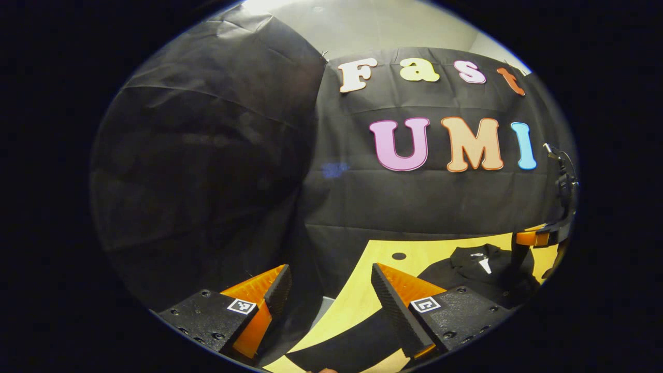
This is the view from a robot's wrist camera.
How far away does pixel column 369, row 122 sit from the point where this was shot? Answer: 77.5 cm.
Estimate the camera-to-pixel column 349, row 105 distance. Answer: 81.9 cm.
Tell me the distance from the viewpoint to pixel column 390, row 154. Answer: 74.0 cm.
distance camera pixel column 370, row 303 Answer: 28.5 cm.
